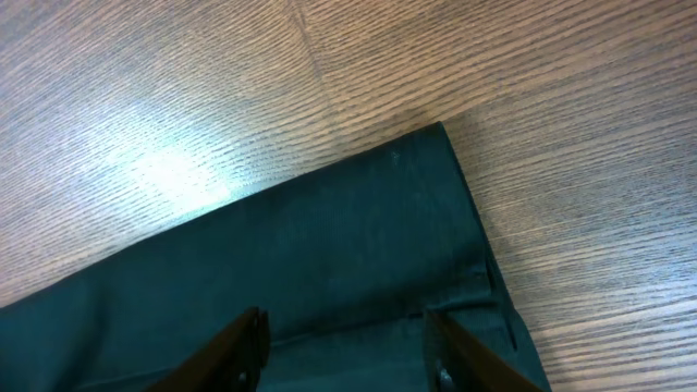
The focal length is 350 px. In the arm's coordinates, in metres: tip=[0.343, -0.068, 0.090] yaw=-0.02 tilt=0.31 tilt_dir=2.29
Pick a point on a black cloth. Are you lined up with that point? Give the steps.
Black cloth: pixel (352, 248)
Spot straight below the gripper: (383, 228)
Gap right in the picture ≈ -0.017 m
Gap up in the picture ≈ -0.012 m
Picture right, in the arm's axes = (cos(yaw), sin(yaw)) = (cos(-0.02), sin(-0.02)) = (1.000, -0.020)
Picture up, in the arm's axes = (-sin(yaw), cos(yaw)) = (0.020, 1.000)
Move = gap right × picture right + gap up × picture up = -0.017 × (1.000, -0.020) + (-0.012) × (0.020, 1.000) = (-0.017, -0.012) m
New position = tip + move = (0.343, -0.068) + (-0.017, -0.012) = (0.326, -0.080) m
Distance to move = √((-0.017)² + (-0.012)²) = 0.021 m
Lined up (within 0.02 m)? 0.021 ≥ 0.02, so no
